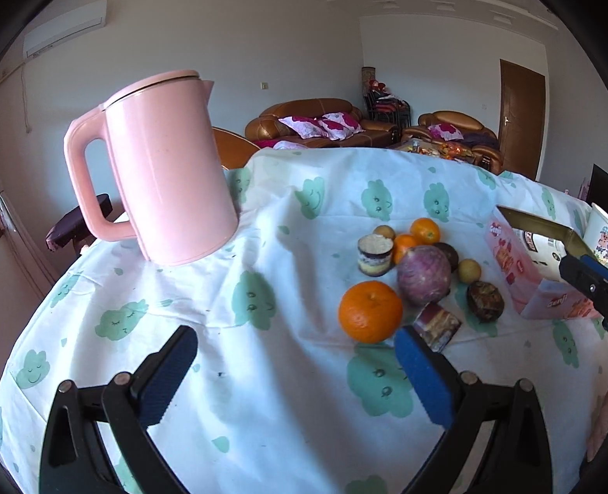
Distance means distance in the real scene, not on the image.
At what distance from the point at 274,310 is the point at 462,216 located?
29.8cm

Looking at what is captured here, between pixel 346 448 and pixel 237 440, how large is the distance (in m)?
0.06

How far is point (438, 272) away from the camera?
6.18 inches

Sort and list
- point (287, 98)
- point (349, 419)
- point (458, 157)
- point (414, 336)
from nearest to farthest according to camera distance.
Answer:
point (414, 336)
point (349, 419)
point (458, 157)
point (287, 98)

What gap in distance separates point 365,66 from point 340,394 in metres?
5.13

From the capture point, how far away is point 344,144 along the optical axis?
227.3 cm

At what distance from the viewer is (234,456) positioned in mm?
92

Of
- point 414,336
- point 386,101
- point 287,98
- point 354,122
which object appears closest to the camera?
point 414,336

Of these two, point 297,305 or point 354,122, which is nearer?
point 297,305

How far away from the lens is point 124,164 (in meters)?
0.18

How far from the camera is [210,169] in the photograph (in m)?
0.25

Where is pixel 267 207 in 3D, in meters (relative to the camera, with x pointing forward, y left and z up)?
(0.295, 0.045, 0.050)

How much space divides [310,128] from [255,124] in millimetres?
614

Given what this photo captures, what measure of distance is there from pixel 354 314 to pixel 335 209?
18.4 centimetres

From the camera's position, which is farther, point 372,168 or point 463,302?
point 372,168

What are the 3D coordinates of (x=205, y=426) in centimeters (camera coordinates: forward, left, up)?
(10.8, 6.1, -11.1)

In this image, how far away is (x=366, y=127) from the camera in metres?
3.10

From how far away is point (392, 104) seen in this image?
323.7 centimetres

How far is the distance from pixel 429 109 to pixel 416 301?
178.18 inches

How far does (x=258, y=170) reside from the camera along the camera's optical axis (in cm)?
32.7

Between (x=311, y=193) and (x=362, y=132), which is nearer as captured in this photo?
(x=311, y=193)

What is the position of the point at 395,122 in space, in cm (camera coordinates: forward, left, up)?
(338.9, -153.0, 209.7)

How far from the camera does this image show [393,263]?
0.23 m
